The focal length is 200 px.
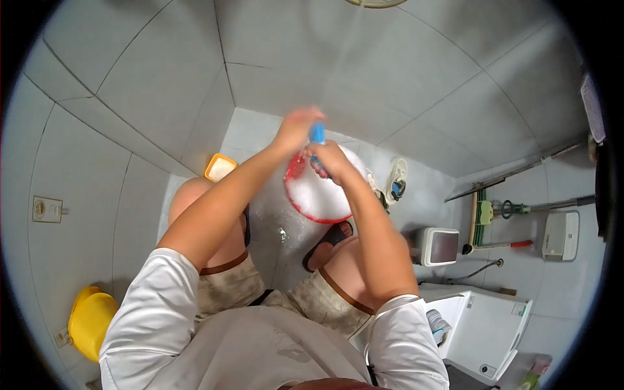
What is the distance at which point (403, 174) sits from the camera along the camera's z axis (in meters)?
0.93

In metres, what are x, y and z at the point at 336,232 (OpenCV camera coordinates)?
(0.140, 0.180, 0.860)

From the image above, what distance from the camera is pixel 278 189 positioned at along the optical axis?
3.065ft

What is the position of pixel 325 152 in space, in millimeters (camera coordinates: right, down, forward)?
(42, -80, 414)

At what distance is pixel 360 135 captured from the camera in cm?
100.9

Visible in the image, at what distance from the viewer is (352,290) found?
1.346 ft

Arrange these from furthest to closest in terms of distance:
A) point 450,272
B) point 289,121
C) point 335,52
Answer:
point 450,272 → point 335,52 → point 289,121

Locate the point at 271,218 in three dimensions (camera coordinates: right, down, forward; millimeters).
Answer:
(-150, 123, 902)

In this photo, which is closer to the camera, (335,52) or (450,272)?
(335,52)

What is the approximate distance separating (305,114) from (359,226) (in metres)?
0.26

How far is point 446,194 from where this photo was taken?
3.471 ft

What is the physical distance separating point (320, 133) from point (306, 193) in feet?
1.32

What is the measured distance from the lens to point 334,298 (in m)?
0.43

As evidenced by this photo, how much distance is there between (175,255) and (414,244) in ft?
3.11

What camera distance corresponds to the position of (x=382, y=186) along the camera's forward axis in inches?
40.00

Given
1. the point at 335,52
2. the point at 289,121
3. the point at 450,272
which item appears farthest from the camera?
the point at 450,272

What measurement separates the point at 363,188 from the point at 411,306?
9.51 inches

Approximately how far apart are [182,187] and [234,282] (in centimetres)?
24.6

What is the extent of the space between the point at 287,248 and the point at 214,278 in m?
0.53

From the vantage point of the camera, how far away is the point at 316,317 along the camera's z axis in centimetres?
42.9

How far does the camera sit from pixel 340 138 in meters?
1.04
